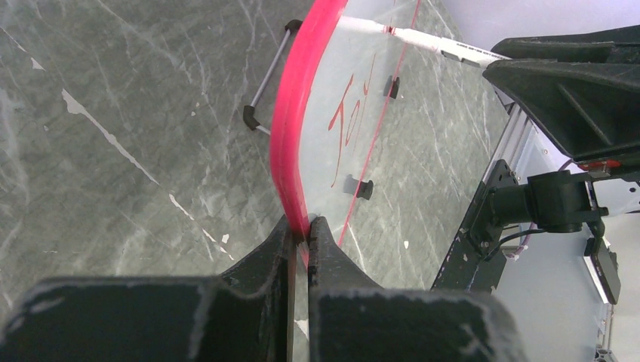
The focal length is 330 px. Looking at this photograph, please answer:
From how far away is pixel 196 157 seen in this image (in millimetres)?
300

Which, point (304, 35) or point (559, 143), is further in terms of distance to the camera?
point (559, 143)

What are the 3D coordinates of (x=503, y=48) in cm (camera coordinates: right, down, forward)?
(10.7, -7.8, 18.7)

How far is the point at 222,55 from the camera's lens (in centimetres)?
33.1

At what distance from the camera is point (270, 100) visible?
0.355m

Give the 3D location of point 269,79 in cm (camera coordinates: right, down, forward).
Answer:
(-5.5, -11.4, 35.7)

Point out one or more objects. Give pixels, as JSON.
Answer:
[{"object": "whiteboard", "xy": [362, 128]}]

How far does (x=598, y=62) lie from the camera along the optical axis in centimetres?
16.8

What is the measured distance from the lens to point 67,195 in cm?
24.2

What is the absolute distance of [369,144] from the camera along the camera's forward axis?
1.397 feet

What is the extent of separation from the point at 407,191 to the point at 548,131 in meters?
0.263

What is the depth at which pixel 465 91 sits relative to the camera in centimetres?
59.4

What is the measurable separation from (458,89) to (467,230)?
0.831ft

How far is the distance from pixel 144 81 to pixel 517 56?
0.287 meters

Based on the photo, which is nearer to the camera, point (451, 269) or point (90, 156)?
point (90, 156)

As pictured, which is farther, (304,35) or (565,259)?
(565,259)

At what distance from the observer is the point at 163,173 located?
0.282m

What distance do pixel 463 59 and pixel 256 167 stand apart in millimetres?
213
